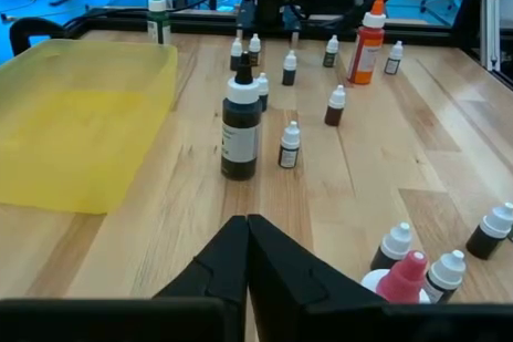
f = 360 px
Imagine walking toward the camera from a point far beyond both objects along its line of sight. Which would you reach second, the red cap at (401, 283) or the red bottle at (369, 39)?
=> the red cap
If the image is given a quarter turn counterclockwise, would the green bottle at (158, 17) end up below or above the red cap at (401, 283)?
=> below
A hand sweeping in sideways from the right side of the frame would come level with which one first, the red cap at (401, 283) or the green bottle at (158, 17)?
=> the red cap
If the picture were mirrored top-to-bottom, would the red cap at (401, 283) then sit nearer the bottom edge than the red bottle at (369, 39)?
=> no
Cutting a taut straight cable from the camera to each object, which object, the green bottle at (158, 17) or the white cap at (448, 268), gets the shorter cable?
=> the white cap
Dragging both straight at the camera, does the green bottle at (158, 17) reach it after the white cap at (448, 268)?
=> yes
